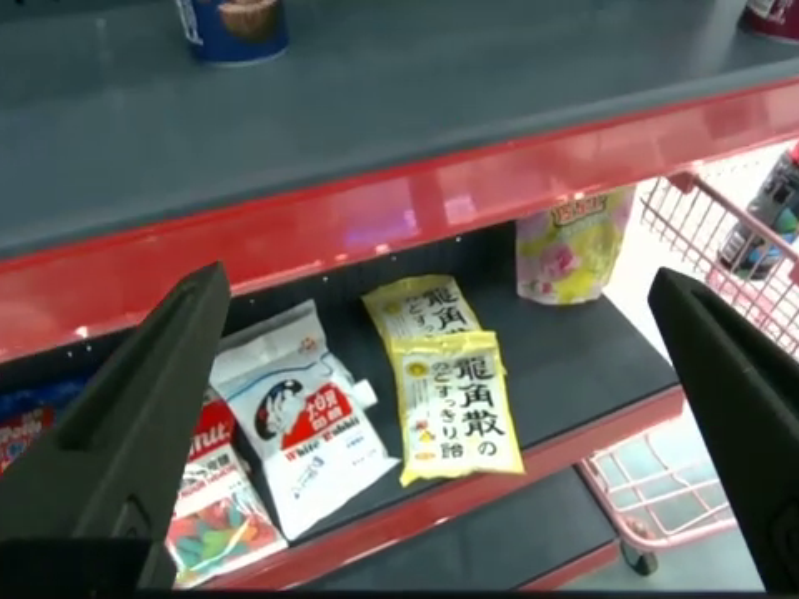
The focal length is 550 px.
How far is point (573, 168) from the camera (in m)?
0.30
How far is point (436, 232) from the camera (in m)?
0.28
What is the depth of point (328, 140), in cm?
27.2
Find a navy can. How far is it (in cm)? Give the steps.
Position in the image: (233, 27)
Opposite edges: (185, 32), (287, 32)
Apparent size = 287 - 185 = 102 px
Actual size ≈ 6.5 cm
Depth = focal length * actual size / apparent size = 550 * 6.5 / 102 = 35.0 cm
